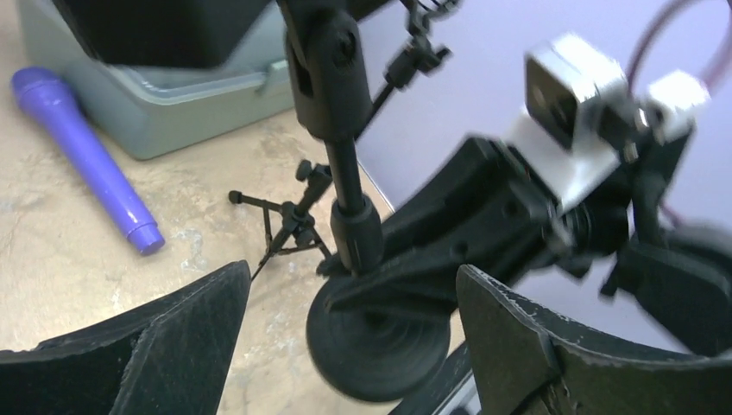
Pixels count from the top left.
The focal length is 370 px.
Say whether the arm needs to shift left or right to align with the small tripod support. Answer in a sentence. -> To line up with the small tripod support, the gripper must shift left.
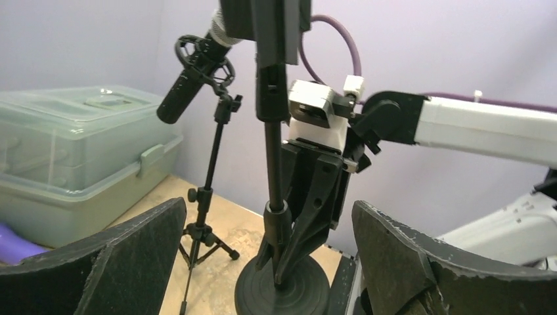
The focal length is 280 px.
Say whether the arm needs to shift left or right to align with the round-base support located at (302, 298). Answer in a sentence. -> To line up with the round-base support, the gripper must shift right.
